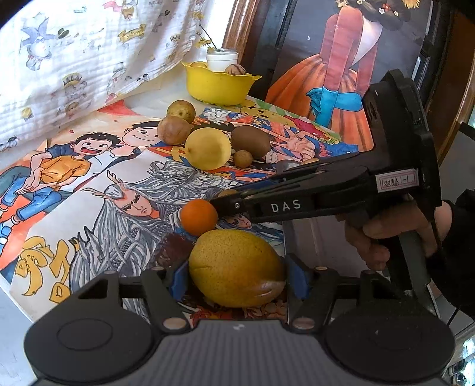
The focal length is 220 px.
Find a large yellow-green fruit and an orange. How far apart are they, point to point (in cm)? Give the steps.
Large yellow-green fruit: at (236, 270), depth: about 12.1 cm
Orange: at (198, 216), depth: about 18.1 cm
Difference across the image: about 4.3 cm
Depth difference = 18.1 - 12.1 = 6.0 cm
Distance = sqrt(difference across the image^2 + depth difference^2) = sqrt(4.3^2 + 6.0^2) = 7.4 cm
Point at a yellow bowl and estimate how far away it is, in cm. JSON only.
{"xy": [221, 89], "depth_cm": 48.2}
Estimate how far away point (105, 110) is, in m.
0.328
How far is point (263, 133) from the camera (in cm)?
32.8
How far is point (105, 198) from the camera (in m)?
0.175
